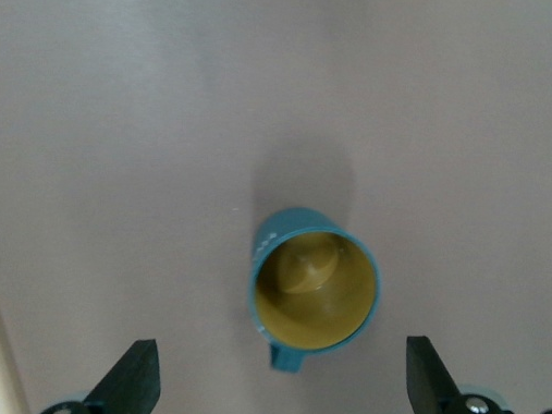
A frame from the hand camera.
Does the cup located at (314, 276) appear on the right-hand side relative to the gripper?
[A] Yes
[B] No
-> A
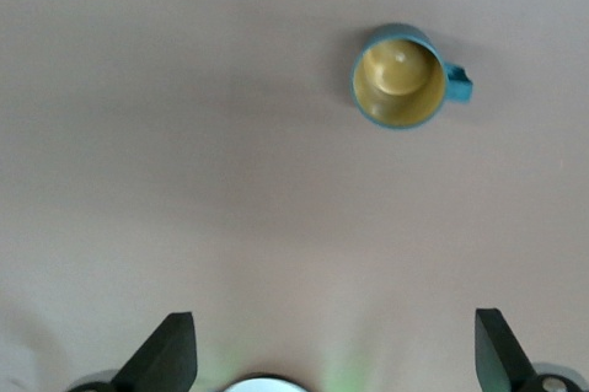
Does the cup located at (403, 81) appear on the right-hand side relative to the gripper?
[A] Yes
[B] No
-> A
